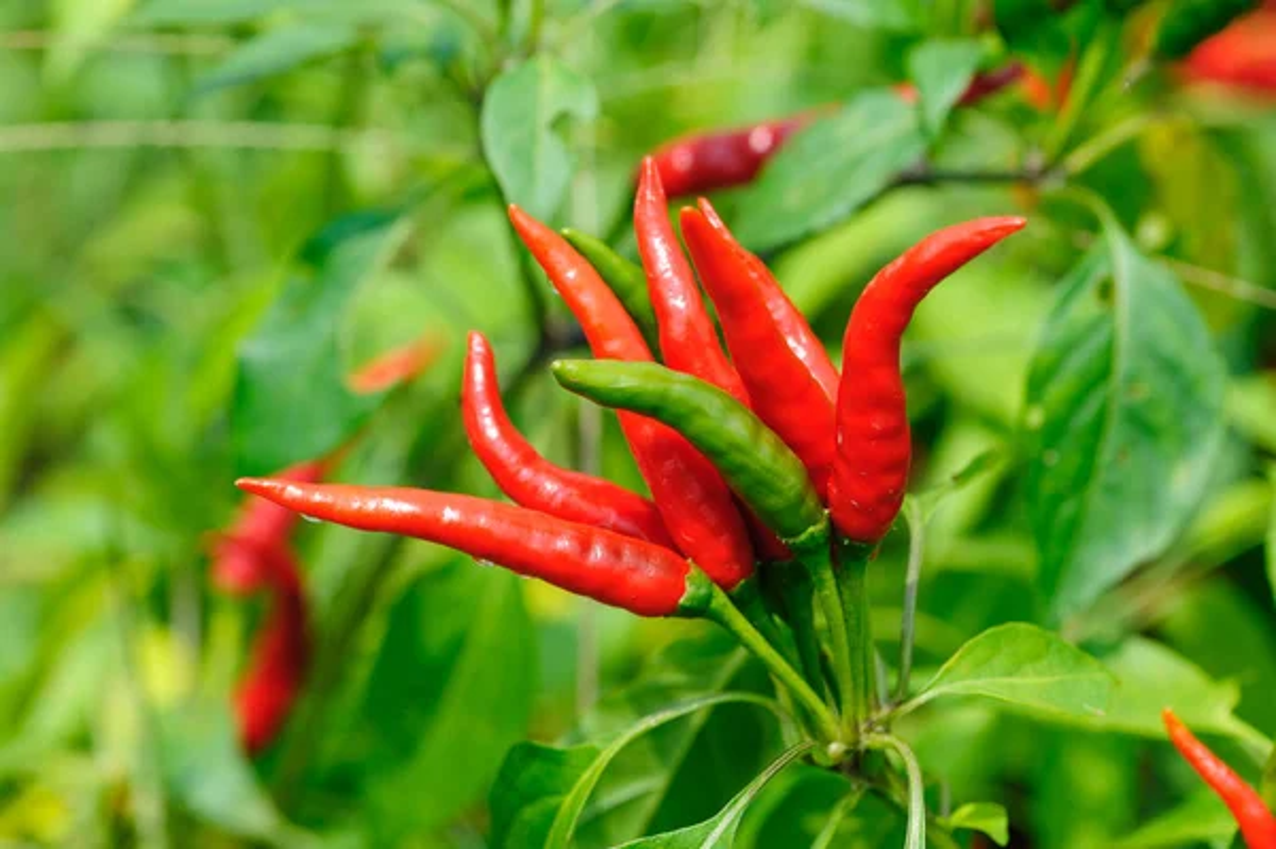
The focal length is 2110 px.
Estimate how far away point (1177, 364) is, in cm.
30.3
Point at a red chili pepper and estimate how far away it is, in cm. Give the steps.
Pixel: (500, 539)
Edges: (237, 484), (687, 590)
Apparent span = √((687 − 237)² + (590 − 484)²) = 462 px
True span ≈ 5.1 cm
Depth = focal length × true span ÷ apparent span = 2110 × 5.1 ÷ 462 = 23.3 cm
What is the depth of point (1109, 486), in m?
0.293
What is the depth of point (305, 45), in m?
0.315
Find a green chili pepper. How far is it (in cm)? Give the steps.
Pixel: (709, 435)
Edges: (562, 360), (826, 520)
Apparent span = √((826 − 562)² + (520 − 360)²) = 309 px
True span ≈ 3.3 cm
Depth = focal length × true span ÷ apparent span = 2110 × 3.3 ÷ 309 = 22.5 cm
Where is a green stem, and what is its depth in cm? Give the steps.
Pixel: (855, 635)
Edges: (851, 543), (858, 739)
Apparent span = √((858 − 851)² + (739 − 543)²) = 196 px
True span ≈ 2.3 cm
Depth = focal length × true span ÷ apparent span = 2110 × 2.3 ÷ 196 = 24.8 cm
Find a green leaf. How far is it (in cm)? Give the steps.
Pixel: (1117, 420)
Edges: (1083, 607), (1126, 237)
Apparent span = √((1126 − 1083)² + (607 − 237)²) = 372 px
True span ≈ 5.2 cm
Depth = focal length × true span ÷ apparent span = 2110 × 5.2 ÷ 372 = 29.5 cm
